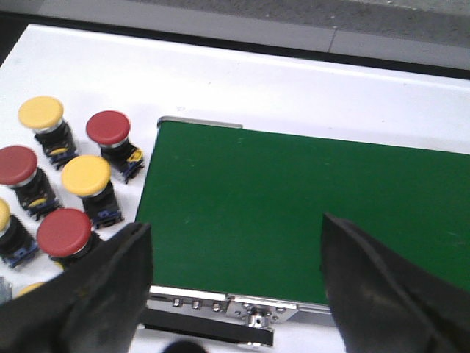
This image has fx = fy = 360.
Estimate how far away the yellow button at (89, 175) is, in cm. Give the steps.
Real size ~ 3.8 cm
Edge pixels: (62, 175), (110, 175)
Size in pixels = 110 - 62 = 48 px
Distance = focal length * real size / size in pixels = 360 * 3.8 / 48 = 28.5 cm
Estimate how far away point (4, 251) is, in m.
0.296
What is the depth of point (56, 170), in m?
0.377
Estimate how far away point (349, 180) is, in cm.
31.4
